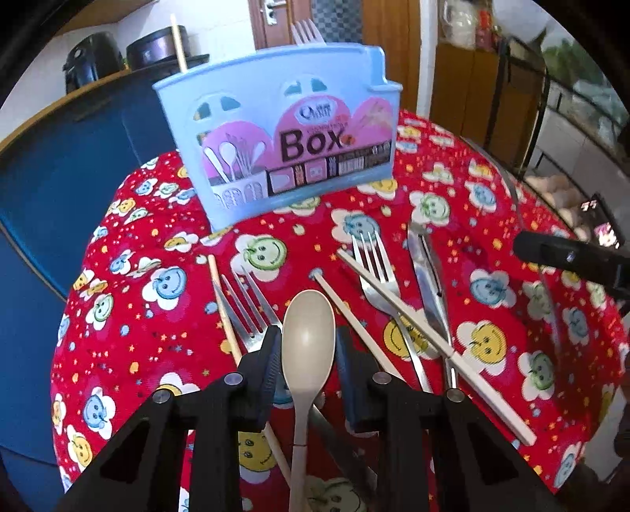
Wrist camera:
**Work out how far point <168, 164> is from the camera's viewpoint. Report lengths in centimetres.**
Looking through the camera, point <168, 164> is about 31cm away.

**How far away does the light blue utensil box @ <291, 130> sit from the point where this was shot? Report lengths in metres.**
From where the picture was taken, the light blue utensil box @ <291, 130> is about 0.15m away.

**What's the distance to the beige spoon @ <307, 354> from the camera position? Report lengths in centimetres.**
From the lens, the beige spoon @ <307, 354> is about 11cm away.

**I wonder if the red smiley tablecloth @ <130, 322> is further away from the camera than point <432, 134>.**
no

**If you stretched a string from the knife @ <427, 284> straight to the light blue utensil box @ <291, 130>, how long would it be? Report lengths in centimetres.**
A string stretched from the knife @ <427, 284> to the light blue utensil box @ <291, 130> would measure 14cm.

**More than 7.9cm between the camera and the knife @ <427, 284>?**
yes

